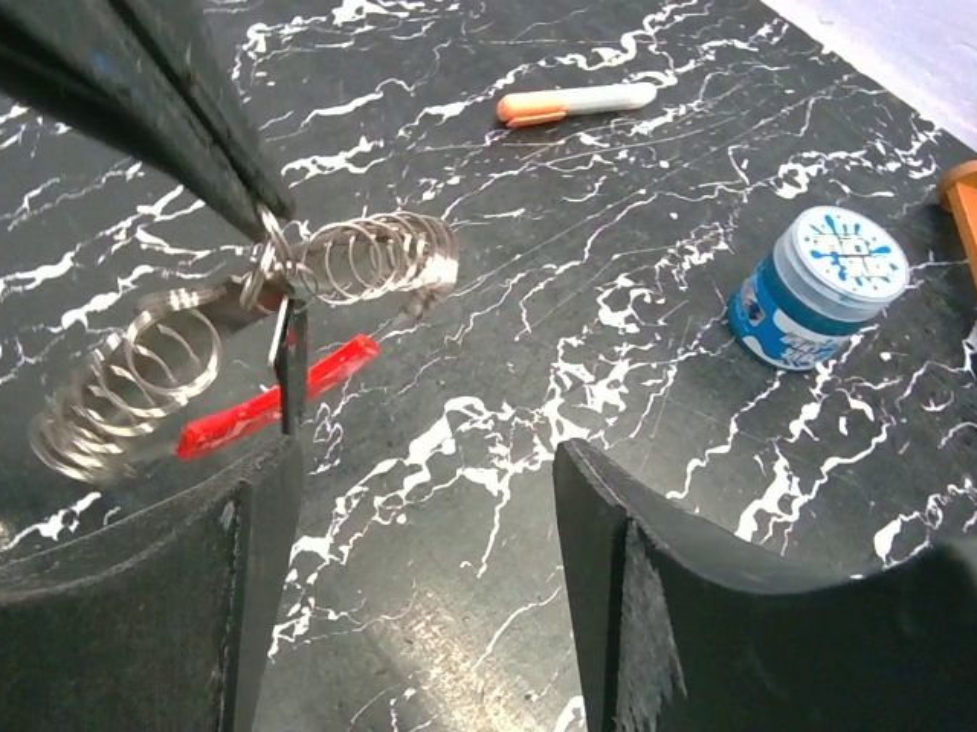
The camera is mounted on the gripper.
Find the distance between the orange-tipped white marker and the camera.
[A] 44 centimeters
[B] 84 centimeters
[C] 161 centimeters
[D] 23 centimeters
[A] 44 centimeters
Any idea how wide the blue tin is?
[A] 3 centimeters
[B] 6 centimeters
[B] 6 centimeters
